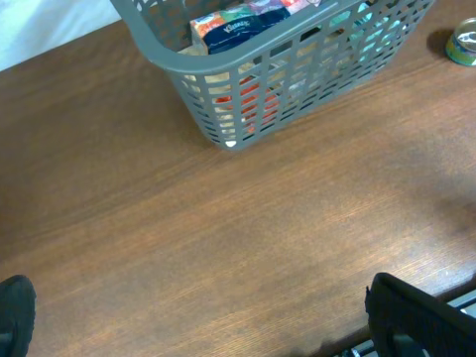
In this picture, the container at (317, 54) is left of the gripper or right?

right

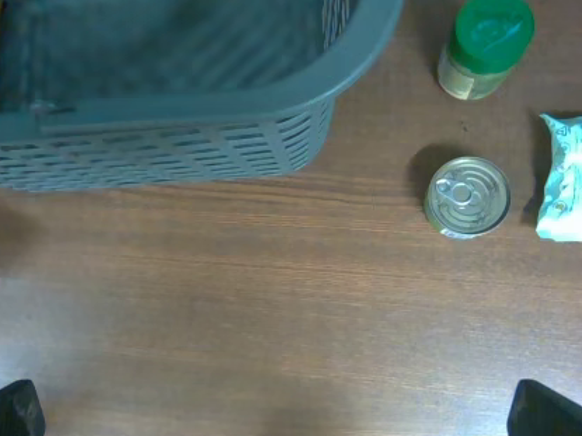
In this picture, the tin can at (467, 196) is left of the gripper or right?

right

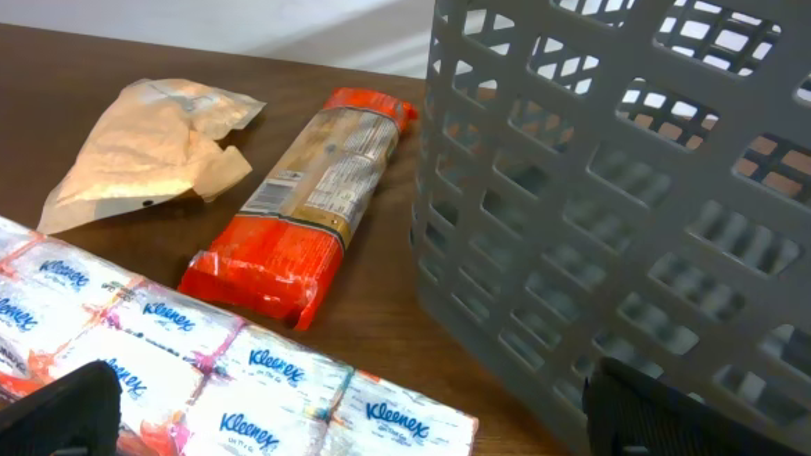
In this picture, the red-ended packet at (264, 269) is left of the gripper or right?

left

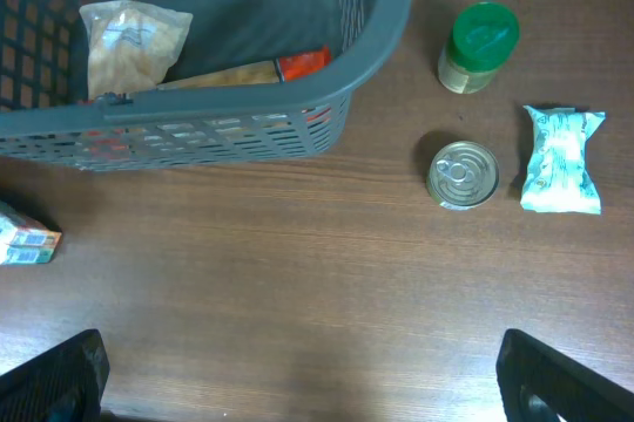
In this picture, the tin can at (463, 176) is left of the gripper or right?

right

